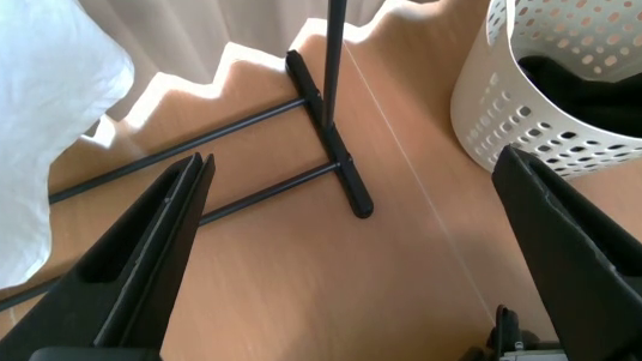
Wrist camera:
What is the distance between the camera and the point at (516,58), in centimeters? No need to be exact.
Close to 90 centimeters.
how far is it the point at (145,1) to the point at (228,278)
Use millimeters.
roughly 511 millimeters
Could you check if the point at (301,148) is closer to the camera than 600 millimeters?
No.
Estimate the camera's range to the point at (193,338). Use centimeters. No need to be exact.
Roughly 75 centimeters from the viewpoint.
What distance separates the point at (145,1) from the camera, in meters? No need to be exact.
Roughly 0.60 meters.
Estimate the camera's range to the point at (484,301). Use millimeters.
The depth is 766 millimeters.
